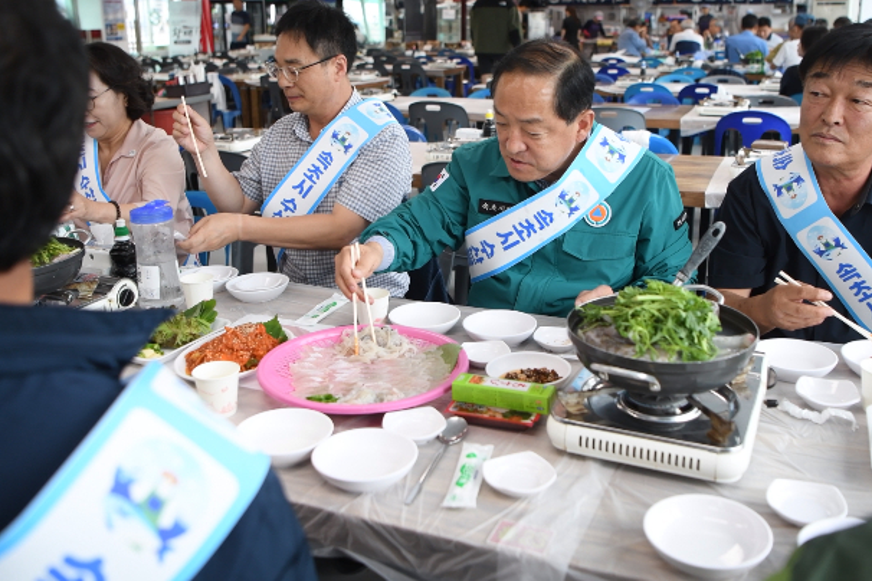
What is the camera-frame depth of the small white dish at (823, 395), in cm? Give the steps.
Edge pixels: (795, 391), (860, 397)
Real size across the view ~ 13.5 cm
Size in the image = sqrt((860 - 795)**2 + (397 - 391)**2) = 65 px
Focal length ~ 750 px
Depth = focal length * real size / size in the image = 750 * 13.5 / 65 = 155.8 cm
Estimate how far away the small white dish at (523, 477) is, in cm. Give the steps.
Edge pixels: (486, 483), (553, 467)
Real size across the view ~ 11.5 cm
Size in the image = sqrt((553 - 486)**2 + (483 - 467)**2) = 69 px
Depth = focal length * real size / size in the image = 750 * 11.5 / 69 = 125.0 cm
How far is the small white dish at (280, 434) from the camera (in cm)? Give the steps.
Edge pixels: (236, 428), (334, 428)
Real size across the view ~ 18.0 cm
Size in the image = 334 - 236 = 98 px
Depth = focal length * real size / size in the image = 750 * 18.0 / 98 = 137.8 cm
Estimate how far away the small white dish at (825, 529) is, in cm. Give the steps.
Edge pixels: (796, 544), (863, 520)
Real size across the view ~ 10.4 cm
Size in the image = sqrt((863 - 796)**2 + (544 - 520)**2) = 71 px
Depth = focal length * real size / size in the image = 750 * 10.4 / 71 = 109.9 cm
